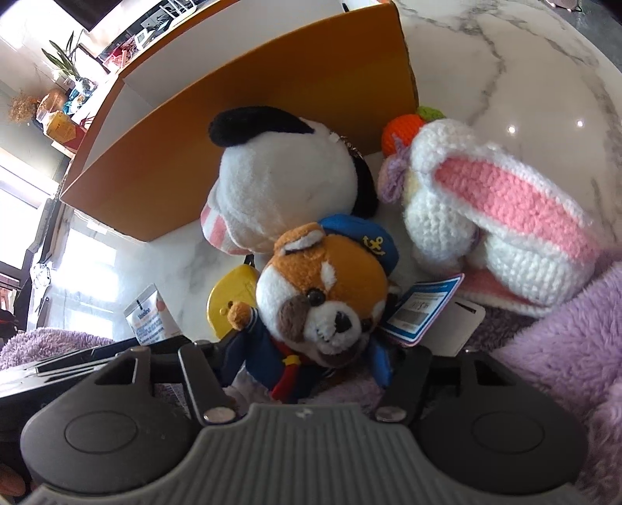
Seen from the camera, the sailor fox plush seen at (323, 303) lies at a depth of 4.5 inches.
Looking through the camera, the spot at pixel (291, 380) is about 4.7 inches away.
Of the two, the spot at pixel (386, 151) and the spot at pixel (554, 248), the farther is the spot at pixel (386, 151).
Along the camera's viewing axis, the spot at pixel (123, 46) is 50.2 inches out.
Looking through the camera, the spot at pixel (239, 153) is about 5.7 inches away.
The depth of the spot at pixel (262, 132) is 5.6 inches.
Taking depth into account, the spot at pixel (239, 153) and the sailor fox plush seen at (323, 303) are 3.6 inches apart.
